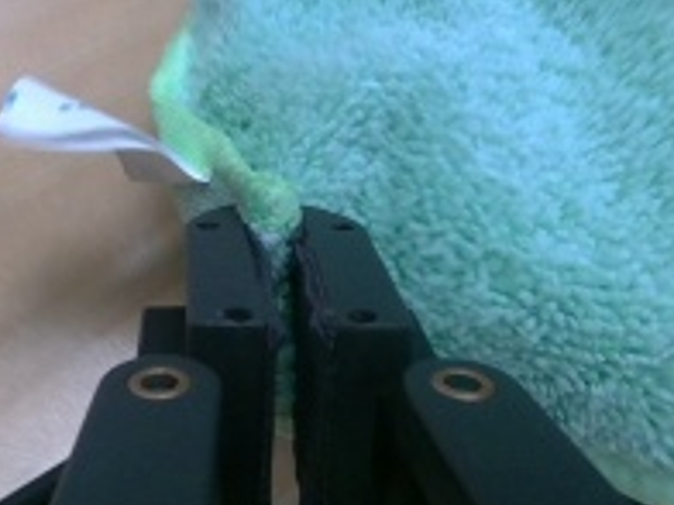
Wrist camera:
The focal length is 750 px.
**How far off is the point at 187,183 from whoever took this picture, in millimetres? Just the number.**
122

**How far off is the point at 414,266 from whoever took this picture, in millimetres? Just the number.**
125

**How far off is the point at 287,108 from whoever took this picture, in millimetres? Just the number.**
139

